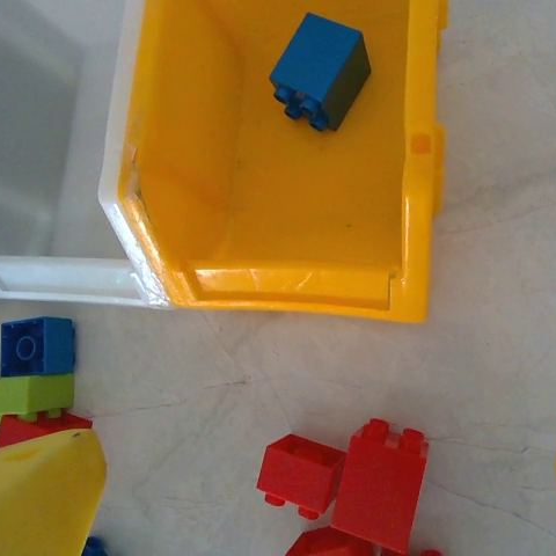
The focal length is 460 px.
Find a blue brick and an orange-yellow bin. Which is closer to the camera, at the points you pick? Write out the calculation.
Blue brick: pixel (319, 68), depth: about 21.3 cm
Orange-yellow bin: pixel (419, 174), depth: about 15.1 cm
Comparison: 15.1 < 21.3
Closer: orange-yellow bin
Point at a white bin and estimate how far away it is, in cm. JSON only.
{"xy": [59, 279], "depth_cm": 23.1}
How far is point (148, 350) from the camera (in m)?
0.256
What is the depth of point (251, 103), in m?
0.257
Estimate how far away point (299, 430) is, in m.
0.227
